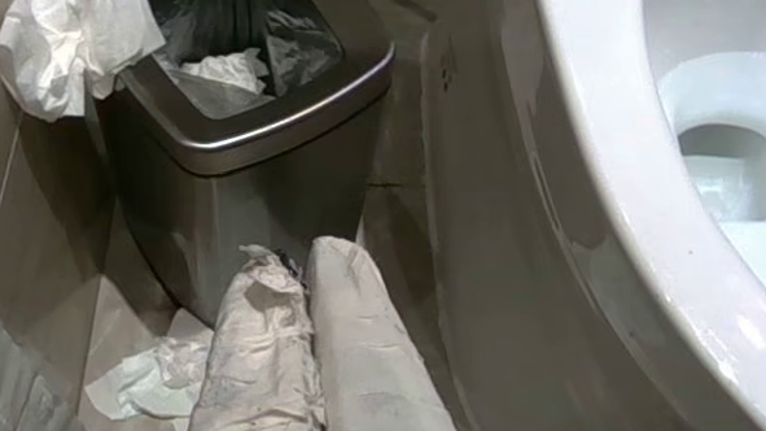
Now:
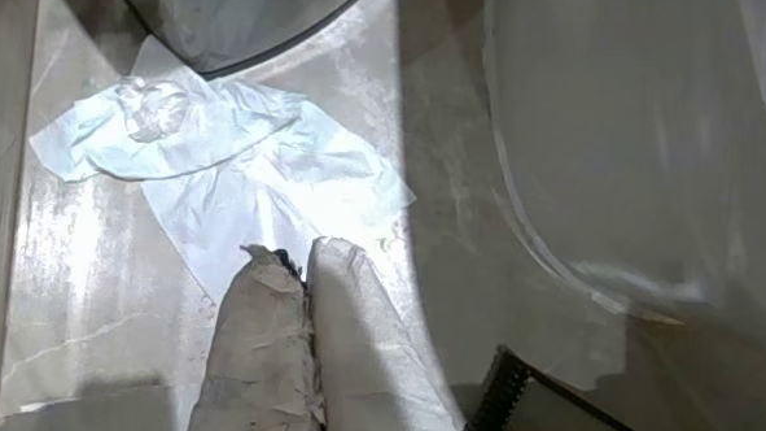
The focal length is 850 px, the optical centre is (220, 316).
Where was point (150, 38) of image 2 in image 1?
[181, 310]
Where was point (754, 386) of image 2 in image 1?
out of view
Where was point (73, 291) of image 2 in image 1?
out of view
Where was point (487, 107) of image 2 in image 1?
[446, 360]
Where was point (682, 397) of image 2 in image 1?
out of view
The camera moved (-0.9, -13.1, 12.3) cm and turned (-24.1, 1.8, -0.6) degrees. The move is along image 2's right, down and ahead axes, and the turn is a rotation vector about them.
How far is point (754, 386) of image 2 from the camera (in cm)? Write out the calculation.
Same point in image 1: out of view, so can't triangulate
Depth ≈ 61.4 cm
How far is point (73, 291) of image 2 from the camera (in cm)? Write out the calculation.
Same point in image 1: out of view, so can't triangulate
Depth ≈ 60.9 cm
